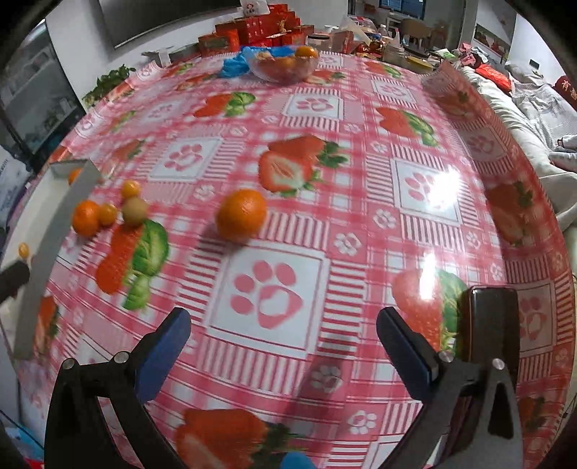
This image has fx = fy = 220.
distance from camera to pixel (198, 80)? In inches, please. ~13.2 inches
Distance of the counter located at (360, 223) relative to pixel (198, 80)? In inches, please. ~17.0 inches
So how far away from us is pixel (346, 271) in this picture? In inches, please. ~5.9 inches
